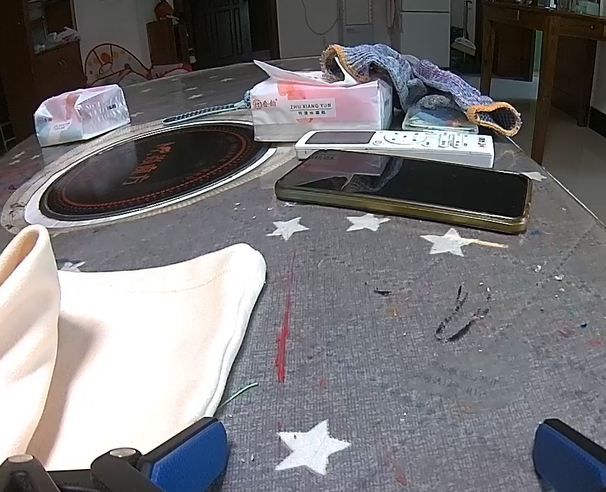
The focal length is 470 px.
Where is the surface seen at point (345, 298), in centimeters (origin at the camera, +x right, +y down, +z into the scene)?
(2.0, 2.4, 21.9)

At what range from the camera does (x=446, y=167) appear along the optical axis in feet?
1.05

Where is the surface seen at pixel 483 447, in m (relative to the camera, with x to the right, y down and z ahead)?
(0.059, 0.066, 0.139)

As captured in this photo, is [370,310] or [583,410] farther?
[370,310]

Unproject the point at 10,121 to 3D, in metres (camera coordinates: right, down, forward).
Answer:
(-2.476, -1.109, 3.335)

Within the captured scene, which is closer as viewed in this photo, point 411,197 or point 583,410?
point 583,410

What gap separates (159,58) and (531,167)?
4308 mm

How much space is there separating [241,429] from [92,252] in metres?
0.19

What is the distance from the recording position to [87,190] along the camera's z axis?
417mm

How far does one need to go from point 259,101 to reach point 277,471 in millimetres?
343

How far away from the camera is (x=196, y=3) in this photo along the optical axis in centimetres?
424.2

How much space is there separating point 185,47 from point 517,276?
457.4cm

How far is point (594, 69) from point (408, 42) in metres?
2.00

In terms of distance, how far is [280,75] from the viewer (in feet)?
1.37

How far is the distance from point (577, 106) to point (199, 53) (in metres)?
3.46

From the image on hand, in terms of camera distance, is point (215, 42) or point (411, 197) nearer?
point (411, 197)

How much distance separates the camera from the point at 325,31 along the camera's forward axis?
14.648ft

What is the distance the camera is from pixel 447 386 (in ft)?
0.54

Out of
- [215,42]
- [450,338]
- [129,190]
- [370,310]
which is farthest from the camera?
[215,42]

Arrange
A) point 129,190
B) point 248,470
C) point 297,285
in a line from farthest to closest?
point 129,190 → point 297,285 → point 248,470

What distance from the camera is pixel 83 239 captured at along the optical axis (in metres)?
0.32

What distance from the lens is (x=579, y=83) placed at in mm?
2624

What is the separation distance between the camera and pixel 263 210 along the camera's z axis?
0.31 m
